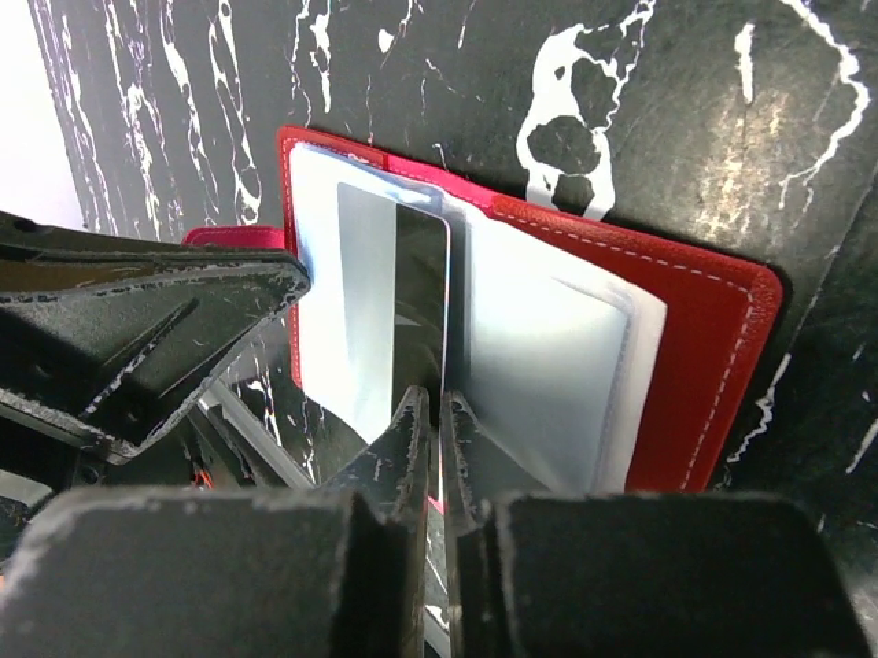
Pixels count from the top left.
[request] Hey, is the wallet within 10 centimetres of your fingertips right now? (yes/no)
[reply] yes
